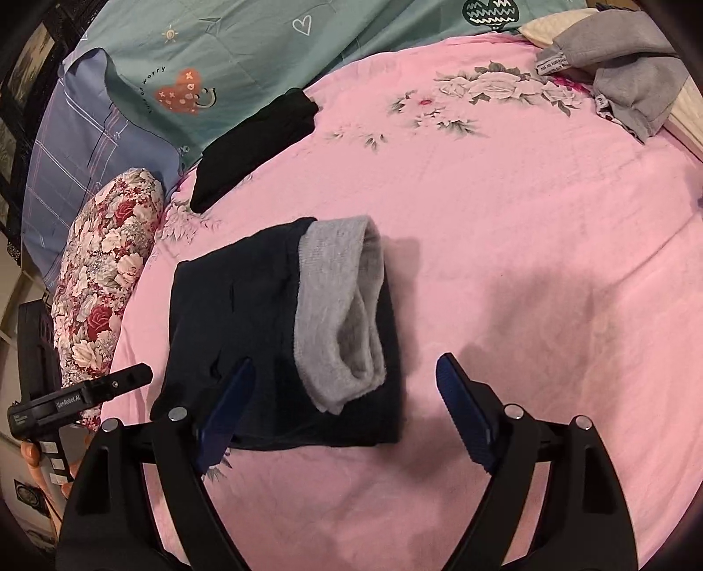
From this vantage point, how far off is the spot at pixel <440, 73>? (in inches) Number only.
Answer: 12.6
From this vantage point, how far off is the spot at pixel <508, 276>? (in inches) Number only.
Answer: 5.9
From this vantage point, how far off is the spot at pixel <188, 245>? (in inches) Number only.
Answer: 16.2
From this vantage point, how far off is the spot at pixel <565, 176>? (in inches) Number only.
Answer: 6.4
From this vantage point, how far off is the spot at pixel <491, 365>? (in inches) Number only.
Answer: 5.1
